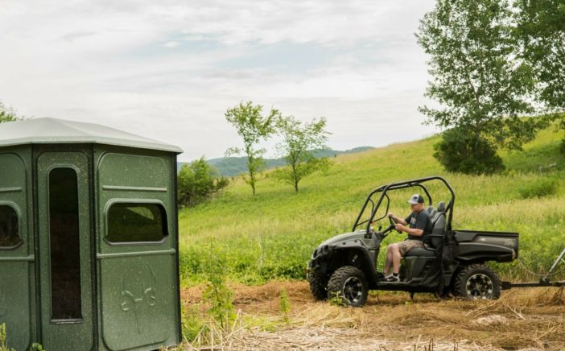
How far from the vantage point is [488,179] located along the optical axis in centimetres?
4055

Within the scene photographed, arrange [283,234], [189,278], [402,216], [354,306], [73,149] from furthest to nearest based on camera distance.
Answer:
1. [402,216]
2. [283,234]
3. [189,278]
4. [354,306]
5. [73,149]

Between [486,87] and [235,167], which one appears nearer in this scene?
[486,87]

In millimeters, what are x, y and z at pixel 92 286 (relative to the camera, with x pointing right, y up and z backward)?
(-1781, -1041, -7337)

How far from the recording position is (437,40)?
47121mm

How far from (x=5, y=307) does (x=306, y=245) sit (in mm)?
11649

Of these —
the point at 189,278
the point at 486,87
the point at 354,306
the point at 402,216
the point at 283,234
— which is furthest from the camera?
the point at 486,87

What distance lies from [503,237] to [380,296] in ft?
8.47

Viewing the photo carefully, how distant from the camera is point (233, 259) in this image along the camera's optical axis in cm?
1769

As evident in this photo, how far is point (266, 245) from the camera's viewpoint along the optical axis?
19859 mm

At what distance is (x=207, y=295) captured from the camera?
8792 mm

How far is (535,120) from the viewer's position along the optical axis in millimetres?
49792

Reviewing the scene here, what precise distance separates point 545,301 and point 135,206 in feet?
23.5

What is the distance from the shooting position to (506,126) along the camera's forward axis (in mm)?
47082

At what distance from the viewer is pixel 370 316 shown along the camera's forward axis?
10690mm

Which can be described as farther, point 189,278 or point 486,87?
point 486,87

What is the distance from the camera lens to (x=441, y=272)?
12.3 meters

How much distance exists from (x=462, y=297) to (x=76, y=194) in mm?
6835

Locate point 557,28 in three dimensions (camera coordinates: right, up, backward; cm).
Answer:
(1646, 879, -4591)

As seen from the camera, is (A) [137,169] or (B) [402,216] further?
(B) [402,216]

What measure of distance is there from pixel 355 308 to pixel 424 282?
56.5 inches

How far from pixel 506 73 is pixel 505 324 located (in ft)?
127

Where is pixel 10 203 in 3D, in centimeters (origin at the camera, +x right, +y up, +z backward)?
(-259, -26, -745)
